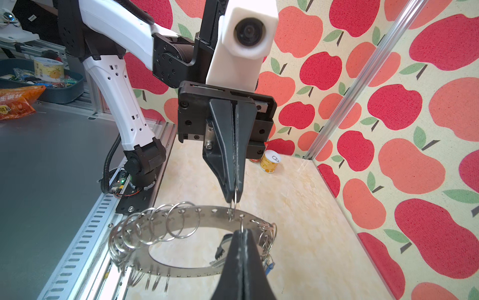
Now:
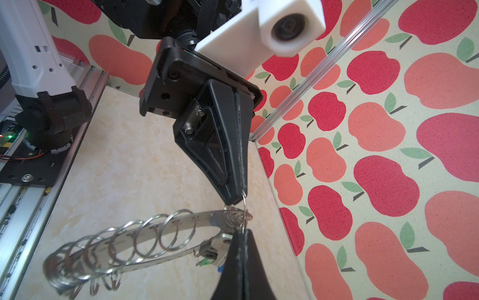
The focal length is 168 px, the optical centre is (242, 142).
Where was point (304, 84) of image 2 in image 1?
[357, 85]
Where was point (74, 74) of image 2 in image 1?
[156, 130]
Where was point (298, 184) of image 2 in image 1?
[376, 201]
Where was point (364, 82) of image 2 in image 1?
[440, 59]
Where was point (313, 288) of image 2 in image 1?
out of view
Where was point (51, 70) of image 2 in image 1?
[140, 129]
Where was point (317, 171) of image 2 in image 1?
[400, 181]
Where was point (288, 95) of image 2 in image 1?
[339, 102]
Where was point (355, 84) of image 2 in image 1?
[427, 65]
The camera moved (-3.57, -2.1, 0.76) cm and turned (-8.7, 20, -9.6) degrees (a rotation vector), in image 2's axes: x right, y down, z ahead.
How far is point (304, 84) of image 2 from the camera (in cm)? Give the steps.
Same point in image 1: (357, 85)
Lens distortion: small
With the camera's turn undone = (357, 85) rotated by (8.7, -20, 9.6) degrees = (297, 80)
Parallax in x = 297 − 304 = -7 px, too small to triangulate
Depth ≈ 83.0 cm
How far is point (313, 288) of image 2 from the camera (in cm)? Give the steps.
Same point in image 1: out of view, so can't triangulate
Depth ≈ 61.5 cm
